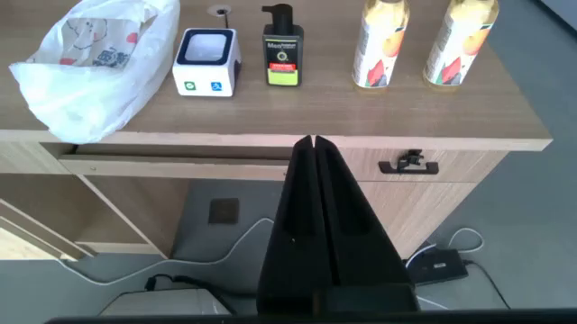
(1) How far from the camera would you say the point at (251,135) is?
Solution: 43.5 cm
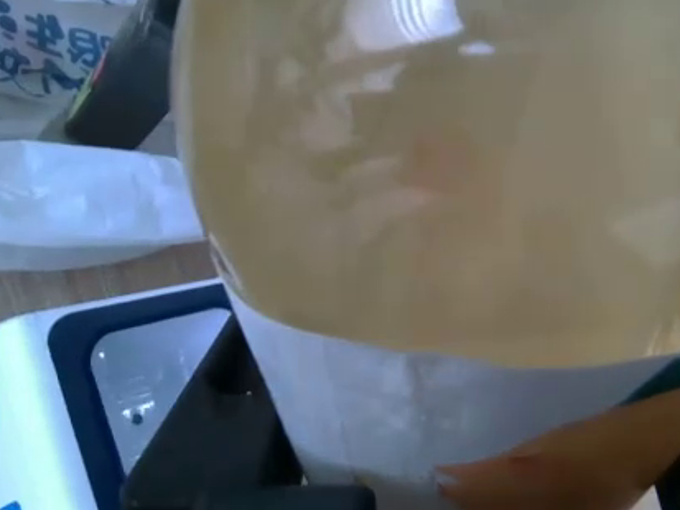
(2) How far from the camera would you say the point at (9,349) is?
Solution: 25.8 cm
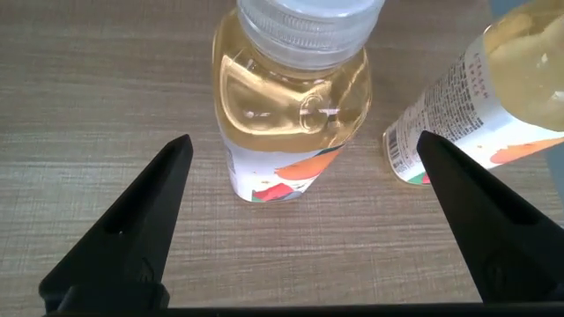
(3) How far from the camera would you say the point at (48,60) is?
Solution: 25.0 cm
